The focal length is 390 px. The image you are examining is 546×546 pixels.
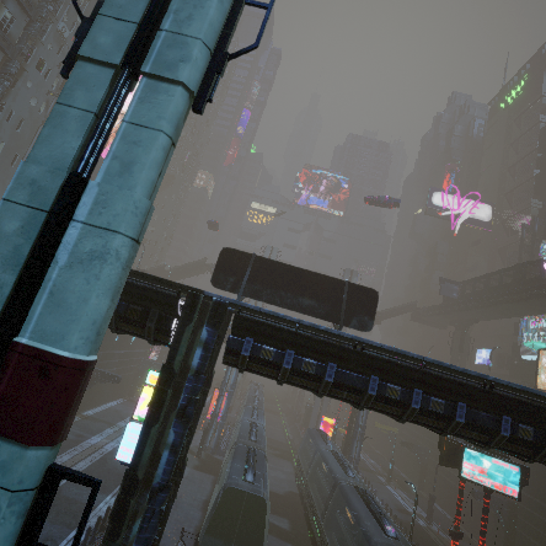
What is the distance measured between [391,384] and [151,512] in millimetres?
7824

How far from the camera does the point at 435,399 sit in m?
12.7

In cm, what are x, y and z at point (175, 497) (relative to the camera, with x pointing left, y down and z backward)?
(337, 752, -1447)

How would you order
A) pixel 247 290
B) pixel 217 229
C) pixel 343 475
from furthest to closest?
pixel 217 229 → pixel 343 475 → pixel 247 290

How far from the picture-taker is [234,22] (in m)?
6.67

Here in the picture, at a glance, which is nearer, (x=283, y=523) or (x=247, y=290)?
(x=247, y=290)

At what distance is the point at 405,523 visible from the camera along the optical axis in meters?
38.8

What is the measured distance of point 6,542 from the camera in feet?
16.9

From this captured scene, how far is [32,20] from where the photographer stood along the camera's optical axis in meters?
30.1

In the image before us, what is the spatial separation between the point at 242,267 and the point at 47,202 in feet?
43.5

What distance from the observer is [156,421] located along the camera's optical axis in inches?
483

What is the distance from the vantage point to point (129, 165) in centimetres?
588

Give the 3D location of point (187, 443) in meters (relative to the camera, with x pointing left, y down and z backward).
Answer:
(3.04, 5.86, -14.68)

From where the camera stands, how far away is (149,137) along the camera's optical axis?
5.97 meters

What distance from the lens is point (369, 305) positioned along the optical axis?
61.4 feet

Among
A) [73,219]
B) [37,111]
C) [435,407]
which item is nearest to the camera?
[73,219]

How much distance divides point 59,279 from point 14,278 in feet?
2.10

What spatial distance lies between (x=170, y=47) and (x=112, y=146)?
6.63 feet

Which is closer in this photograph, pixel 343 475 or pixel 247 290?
pixel 247 290

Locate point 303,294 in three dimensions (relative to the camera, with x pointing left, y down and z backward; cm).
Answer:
(-138, 87, -1868)

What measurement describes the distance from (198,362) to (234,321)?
164 cm

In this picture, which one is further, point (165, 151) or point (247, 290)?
point (247, 290)

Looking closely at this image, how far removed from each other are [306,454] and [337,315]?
2825 cm
